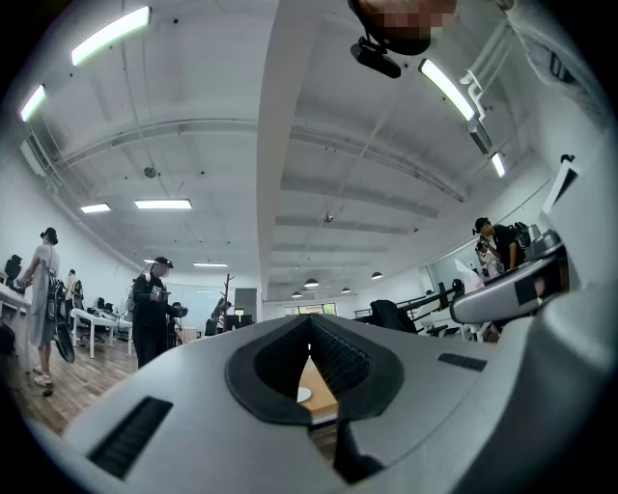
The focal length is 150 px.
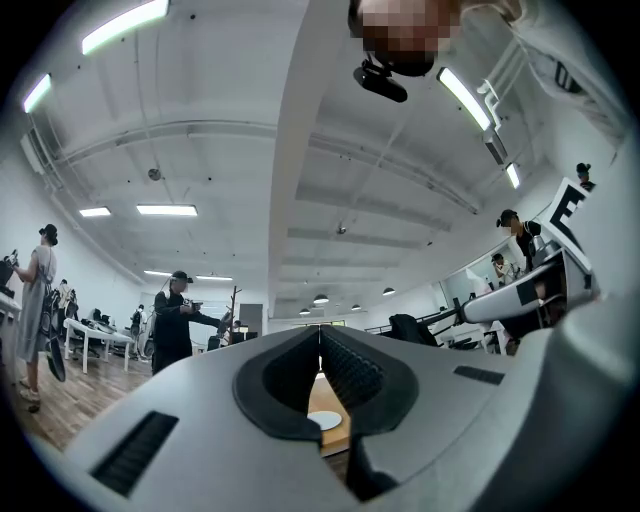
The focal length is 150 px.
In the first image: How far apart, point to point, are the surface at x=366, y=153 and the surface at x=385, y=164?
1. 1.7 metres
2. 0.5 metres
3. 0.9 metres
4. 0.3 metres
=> 2. 0.5 metres
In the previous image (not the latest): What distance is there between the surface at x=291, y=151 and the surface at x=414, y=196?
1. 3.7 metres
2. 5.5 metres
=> 1. 3.7 metres
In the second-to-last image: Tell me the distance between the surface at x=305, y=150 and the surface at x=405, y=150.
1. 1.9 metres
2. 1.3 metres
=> 1. 1.9 metres
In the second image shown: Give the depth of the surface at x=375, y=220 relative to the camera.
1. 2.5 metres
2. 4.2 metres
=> 2. 4.2 metres
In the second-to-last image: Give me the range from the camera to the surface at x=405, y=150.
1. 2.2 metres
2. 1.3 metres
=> 1. 2.2 metres
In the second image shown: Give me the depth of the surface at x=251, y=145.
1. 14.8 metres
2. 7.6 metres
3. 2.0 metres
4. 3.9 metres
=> 3. 2.0 metres
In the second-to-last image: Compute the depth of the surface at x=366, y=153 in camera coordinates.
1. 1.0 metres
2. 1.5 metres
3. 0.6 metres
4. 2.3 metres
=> 4. 2.3 metres
